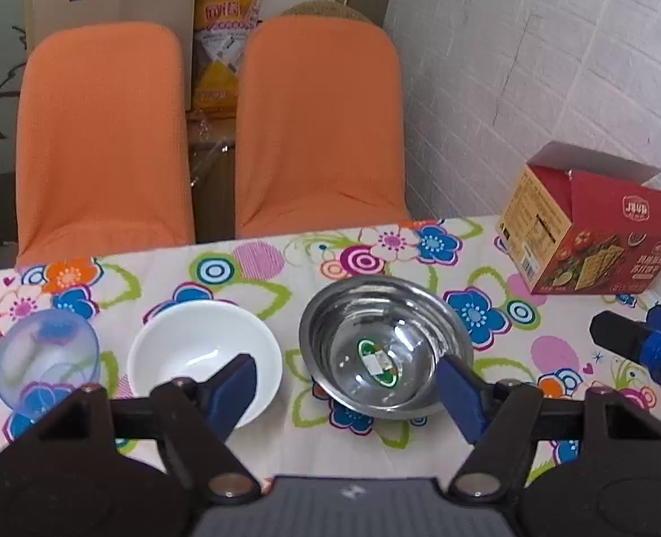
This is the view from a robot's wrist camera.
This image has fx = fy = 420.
Operator: Depth-wise, how much farther is the red box at x=592, y=240 than the floral table at x=287, y=438, in centimetres? Format: JSON
Robot: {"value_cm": 9.8}
Operator: Depth reading at the spot at pixel x=120, y=151, in centimetres? Format: JSON
Robot: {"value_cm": 69.7}
Operator: What's the depth to the spot at pixel x=559, y=414, in centimetres? Format: JSON
Robot: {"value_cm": 8.3}
Operator: What distance separates the spot at pixel x=649, y=71 from the camera, in centimetres? Format: JSON
Robot: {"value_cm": 43.7}
Operator: Does the spot at pixel x=600, y=67 fall at a range of less than 80 centimetres from the camera? Format: JSON
Robot: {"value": true}
Operator: Which is closest to the camera between the spot at pixel x=408, y=3 and the spot at pixel x=121, y=325? Format: JSON
Robot: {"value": "spot at pixel x=121, y=325"}
